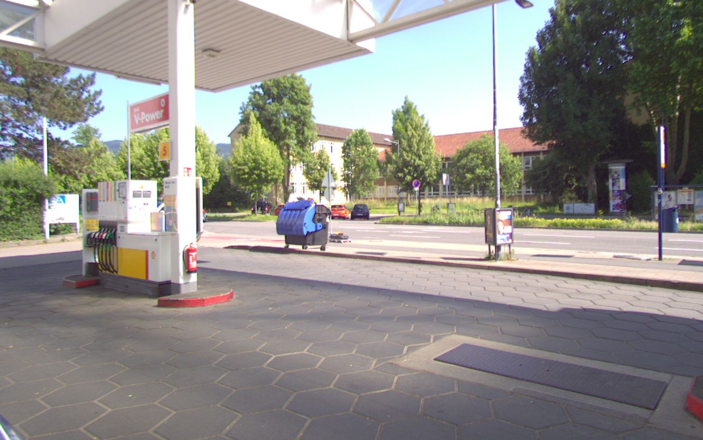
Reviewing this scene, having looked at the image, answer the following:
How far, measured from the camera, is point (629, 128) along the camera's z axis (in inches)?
1660

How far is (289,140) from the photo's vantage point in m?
68.9

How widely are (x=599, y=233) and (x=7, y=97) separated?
30097mm

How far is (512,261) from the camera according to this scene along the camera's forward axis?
38.9 ft

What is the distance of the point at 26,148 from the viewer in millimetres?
31558

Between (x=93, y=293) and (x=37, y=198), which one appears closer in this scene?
(x=93, y=293)

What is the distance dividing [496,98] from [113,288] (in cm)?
956

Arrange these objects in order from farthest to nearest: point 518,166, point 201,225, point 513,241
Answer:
1. point 518,166
2. point 513,241
3. point 201,225

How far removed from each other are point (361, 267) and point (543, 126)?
31.2m

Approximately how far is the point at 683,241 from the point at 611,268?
398 inches

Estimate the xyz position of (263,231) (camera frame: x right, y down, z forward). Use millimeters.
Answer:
(-5472, 710, 30555)

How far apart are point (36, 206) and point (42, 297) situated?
1526 cm

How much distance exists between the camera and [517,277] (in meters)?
8.95

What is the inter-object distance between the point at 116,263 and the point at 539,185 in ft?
145

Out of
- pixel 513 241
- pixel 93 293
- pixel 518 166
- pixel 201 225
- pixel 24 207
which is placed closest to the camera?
pixel 201 225

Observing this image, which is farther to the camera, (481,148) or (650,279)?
(481,148)

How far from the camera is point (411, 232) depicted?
84.8 ft

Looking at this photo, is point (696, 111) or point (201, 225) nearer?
point (201, 225)

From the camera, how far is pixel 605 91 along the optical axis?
35.7 meters

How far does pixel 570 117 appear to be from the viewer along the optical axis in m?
35.3

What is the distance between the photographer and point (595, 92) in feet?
121

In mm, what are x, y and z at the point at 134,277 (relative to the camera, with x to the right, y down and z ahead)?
(-3697, 940, 8494)

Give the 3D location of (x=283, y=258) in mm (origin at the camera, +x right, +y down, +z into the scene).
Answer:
(-1846, 1013, 13302)
